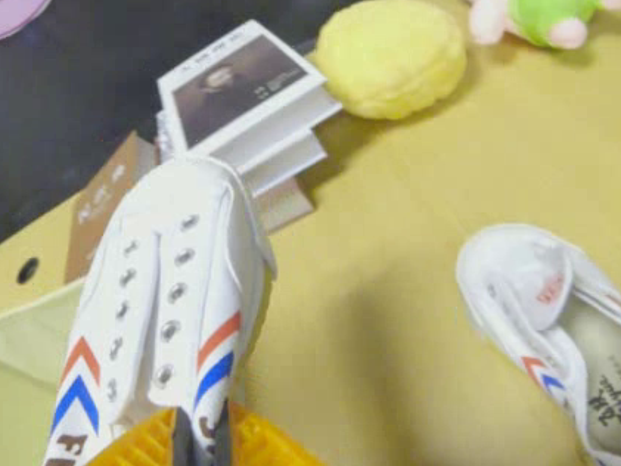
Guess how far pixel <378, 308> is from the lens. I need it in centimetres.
39 cm
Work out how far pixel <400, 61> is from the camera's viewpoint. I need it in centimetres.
46 cm
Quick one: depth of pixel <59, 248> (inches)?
28 in
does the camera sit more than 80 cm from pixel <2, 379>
No
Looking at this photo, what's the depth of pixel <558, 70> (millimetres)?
478 mm
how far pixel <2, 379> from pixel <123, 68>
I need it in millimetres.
688 mm
